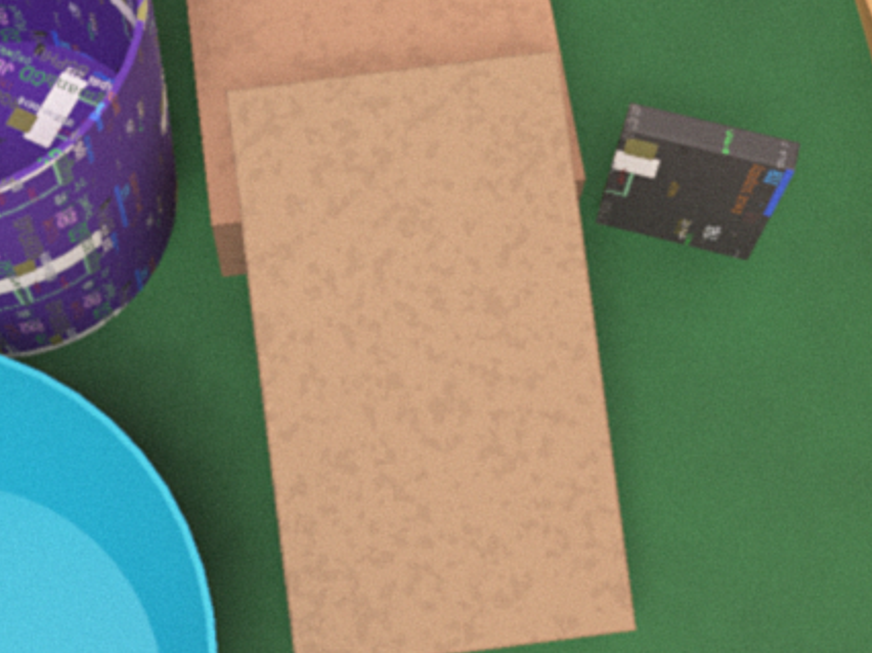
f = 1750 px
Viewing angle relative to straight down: 20 degrees
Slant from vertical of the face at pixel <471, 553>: 71 degrees
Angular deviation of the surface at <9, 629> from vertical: 90 degrees
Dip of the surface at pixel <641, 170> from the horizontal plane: 90 degrees
